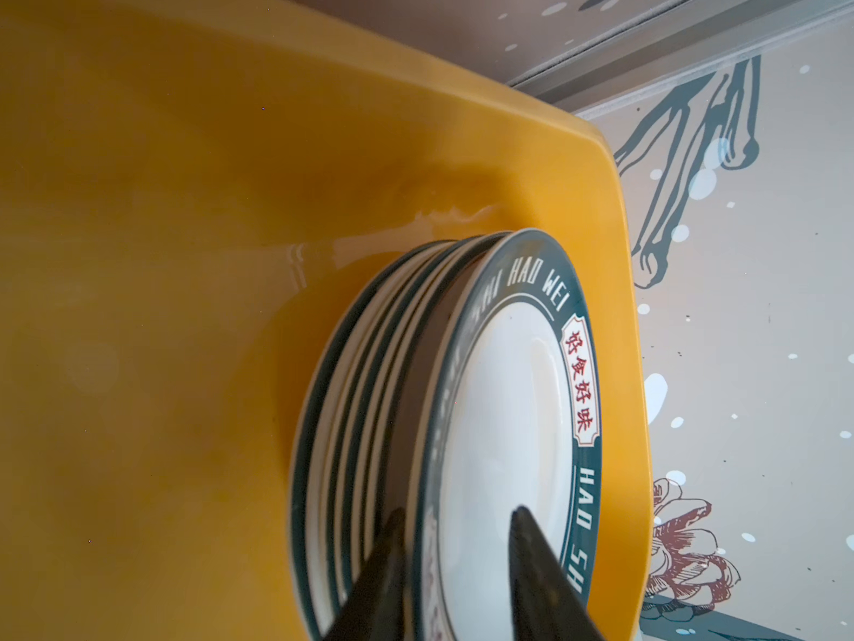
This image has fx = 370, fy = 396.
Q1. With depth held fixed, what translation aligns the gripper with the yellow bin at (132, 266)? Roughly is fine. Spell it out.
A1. Left: eight centimetres, up: six centimetres

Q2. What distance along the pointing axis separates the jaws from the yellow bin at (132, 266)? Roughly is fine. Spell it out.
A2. Three centimetres

